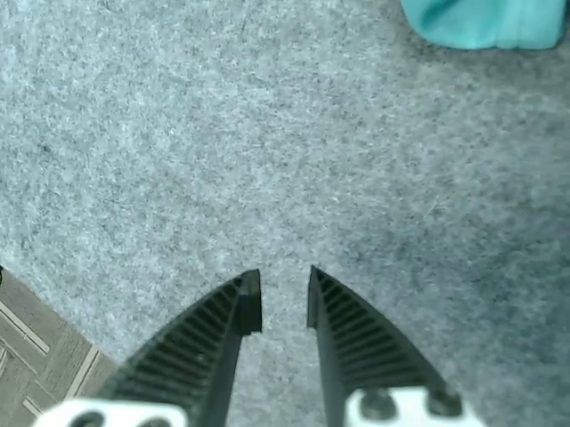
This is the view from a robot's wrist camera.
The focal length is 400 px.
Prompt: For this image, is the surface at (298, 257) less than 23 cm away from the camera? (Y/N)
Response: Y

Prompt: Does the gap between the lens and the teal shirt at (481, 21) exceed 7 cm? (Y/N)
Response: Y

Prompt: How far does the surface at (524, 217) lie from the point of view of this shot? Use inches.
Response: The camera is 5.6 in from the surface at (524, 217).

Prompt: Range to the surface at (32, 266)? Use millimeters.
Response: Roughly 223 mm from the viewpoint.

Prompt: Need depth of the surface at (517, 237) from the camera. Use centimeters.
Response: Roughly 14.3 cm.

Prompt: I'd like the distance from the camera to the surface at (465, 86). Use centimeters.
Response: 14.6 cm or so.

